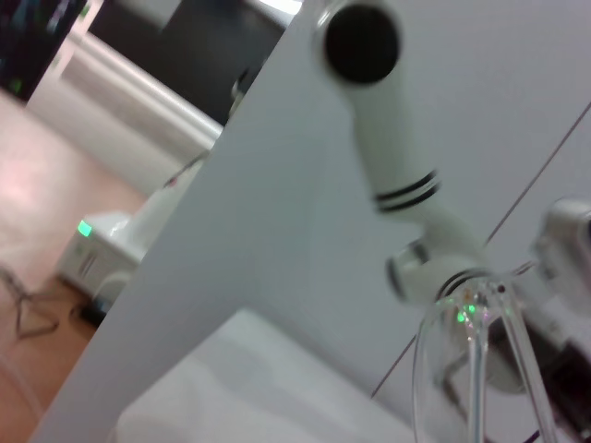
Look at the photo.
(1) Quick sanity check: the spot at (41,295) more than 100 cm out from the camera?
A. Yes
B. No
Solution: A
